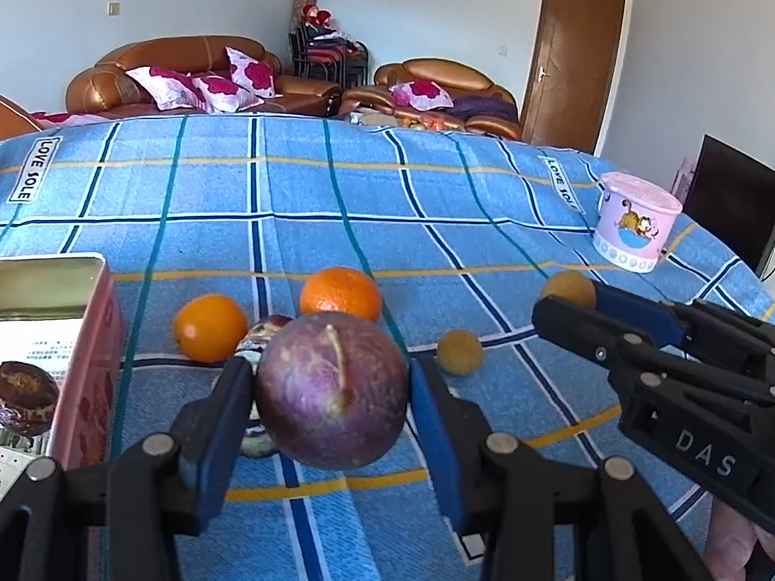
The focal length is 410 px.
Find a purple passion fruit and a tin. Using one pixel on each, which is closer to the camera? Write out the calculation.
Purple passion fruit: pixel (332, 390), depth ≈ 9.9 cm
Tin: pixel (7, 269), depth ≈ 18.6 cm
Compare the depths: 9.9 < 18.6
Answer: purple passion fruit
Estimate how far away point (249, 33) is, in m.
3.37
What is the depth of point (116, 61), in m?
2.06
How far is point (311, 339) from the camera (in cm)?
10.8
